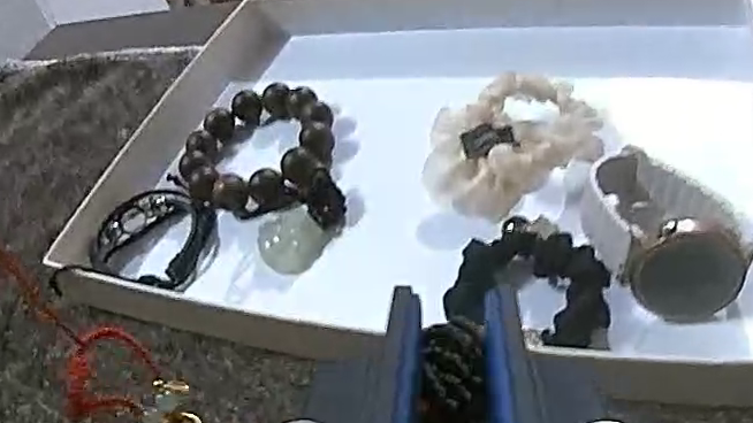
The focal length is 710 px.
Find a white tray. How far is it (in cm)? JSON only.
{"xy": [667, 56], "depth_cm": 37.6}
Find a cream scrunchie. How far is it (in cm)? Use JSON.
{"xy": [488, 186], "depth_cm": 31.5}
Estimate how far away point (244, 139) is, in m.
0.406
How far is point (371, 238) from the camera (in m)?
0.324
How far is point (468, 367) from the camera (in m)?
0.117
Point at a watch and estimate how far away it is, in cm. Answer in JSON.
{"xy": [667, 233], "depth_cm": 23.6}
